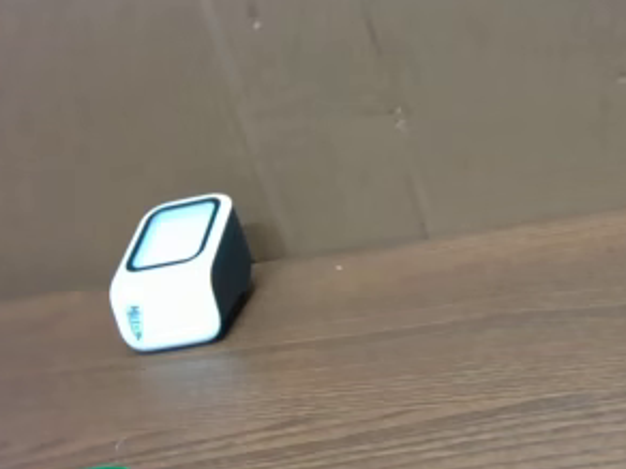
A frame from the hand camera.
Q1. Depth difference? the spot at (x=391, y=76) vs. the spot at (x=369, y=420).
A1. Around 17.6 cm

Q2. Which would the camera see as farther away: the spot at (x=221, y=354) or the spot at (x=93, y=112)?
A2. The spot at (x=93, y=112)

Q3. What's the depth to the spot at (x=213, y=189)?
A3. Around 71.1 cm

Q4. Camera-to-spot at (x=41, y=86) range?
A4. Around 72.7 cm

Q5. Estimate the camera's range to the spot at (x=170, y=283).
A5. Around 58.1 cm

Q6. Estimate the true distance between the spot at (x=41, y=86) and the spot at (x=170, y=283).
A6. Around 27.2 cm

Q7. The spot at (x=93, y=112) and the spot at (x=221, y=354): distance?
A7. Around 29.5 cm

